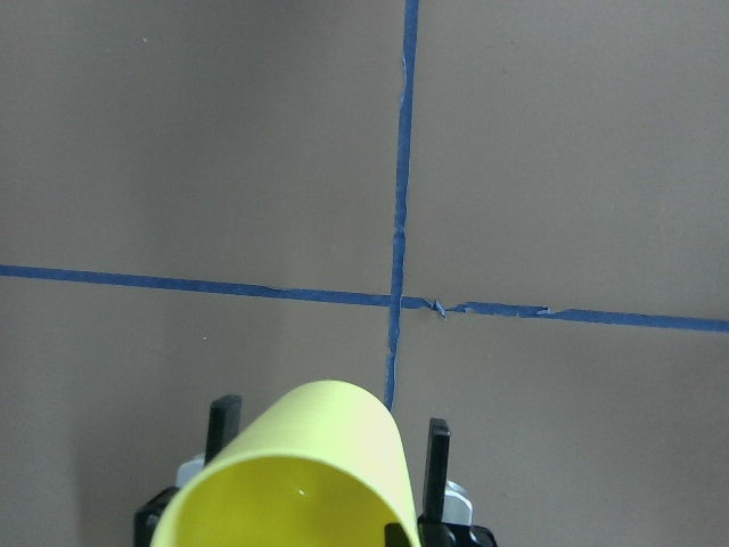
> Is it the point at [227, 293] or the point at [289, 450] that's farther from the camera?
point at [227, 293]
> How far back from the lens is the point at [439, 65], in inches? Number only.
16.1
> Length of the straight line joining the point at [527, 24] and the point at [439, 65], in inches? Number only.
2.8
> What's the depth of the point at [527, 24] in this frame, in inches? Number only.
15.7
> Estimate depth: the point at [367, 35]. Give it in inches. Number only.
16.2
